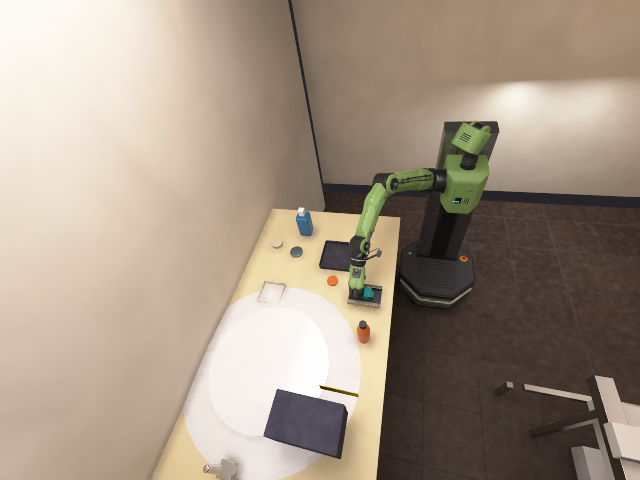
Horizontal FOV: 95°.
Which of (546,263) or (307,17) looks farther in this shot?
(546,263)

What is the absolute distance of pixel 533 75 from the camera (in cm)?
200.9

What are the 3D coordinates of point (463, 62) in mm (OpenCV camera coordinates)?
(992, -1227, 2043)

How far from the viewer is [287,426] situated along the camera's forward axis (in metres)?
0.864

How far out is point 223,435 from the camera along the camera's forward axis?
1.041 metres

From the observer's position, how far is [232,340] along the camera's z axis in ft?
4.075

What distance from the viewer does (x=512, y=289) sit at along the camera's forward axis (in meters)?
2.172

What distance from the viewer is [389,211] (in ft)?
9.269

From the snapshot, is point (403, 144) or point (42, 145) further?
point (403, 144)

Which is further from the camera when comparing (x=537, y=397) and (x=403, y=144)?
(x=403, y=144)

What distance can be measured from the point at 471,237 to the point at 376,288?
1.610 meters

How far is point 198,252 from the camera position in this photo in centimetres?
114.0

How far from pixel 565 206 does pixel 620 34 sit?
50.60 inches

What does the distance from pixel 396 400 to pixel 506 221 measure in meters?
1.778

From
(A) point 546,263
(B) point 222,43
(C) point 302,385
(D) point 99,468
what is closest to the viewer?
(D) point 99,468

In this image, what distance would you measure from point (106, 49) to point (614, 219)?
3.401 metres

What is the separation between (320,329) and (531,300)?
174.0cm

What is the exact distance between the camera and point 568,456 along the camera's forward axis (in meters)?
1.561

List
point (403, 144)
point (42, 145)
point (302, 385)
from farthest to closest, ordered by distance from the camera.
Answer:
point (403, 144) → point (302, 385) → point (42, 145)

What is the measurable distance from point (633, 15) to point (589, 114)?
0.597m

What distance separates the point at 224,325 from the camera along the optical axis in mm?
1310

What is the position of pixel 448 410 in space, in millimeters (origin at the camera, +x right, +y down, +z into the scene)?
(767, 1018, 1764)

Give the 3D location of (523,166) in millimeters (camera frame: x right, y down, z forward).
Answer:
(1749, -632, 2539)
